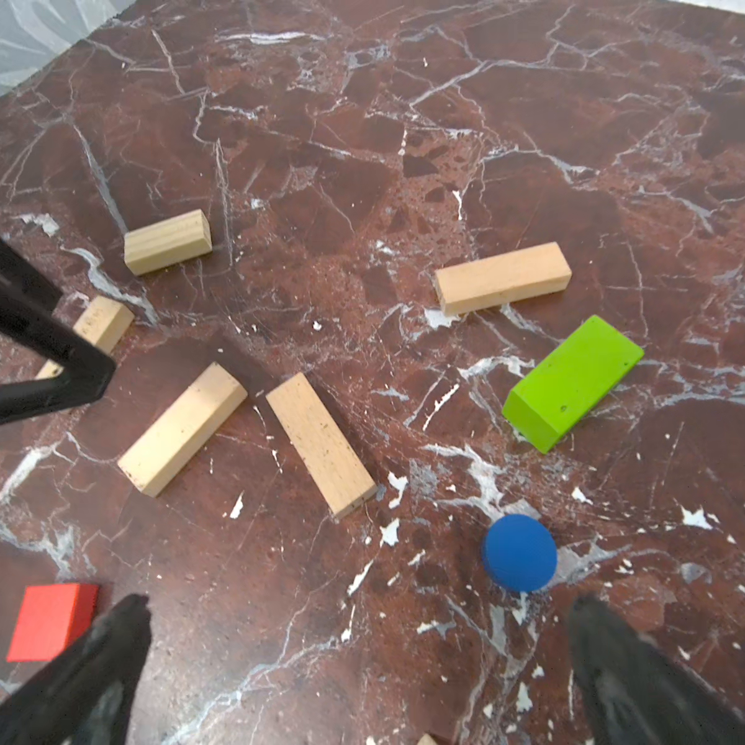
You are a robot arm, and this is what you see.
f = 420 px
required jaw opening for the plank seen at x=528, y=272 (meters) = 0.029
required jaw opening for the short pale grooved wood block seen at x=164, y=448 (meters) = 0.028
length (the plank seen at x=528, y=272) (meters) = 0.078
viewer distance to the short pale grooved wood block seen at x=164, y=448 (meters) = 0.233
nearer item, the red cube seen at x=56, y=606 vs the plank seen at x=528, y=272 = red cube
